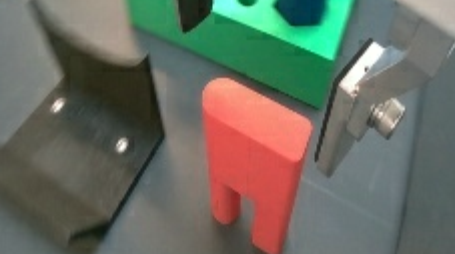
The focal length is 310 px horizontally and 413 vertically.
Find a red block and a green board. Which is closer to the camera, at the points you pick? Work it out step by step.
Red block: at (255, 145), depth ≈ 16.8 cm
Green board: at (243, 33), depth ≈ 29.4 cm
Compare the depths: 16.8 < 29.4
Closer to the camera: red block
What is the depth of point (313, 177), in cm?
27.3
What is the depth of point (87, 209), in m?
0.243
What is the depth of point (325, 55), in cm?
27.0
